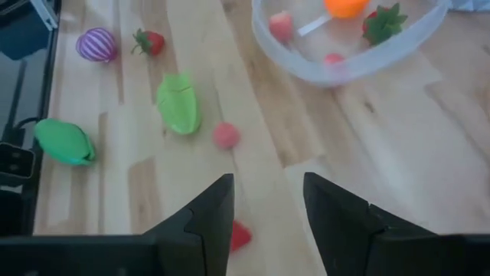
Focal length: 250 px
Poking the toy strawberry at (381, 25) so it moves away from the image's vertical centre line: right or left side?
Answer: left
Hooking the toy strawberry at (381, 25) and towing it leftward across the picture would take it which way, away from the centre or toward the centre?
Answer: toward the centre
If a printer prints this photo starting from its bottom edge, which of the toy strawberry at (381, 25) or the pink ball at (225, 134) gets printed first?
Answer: the pink ball
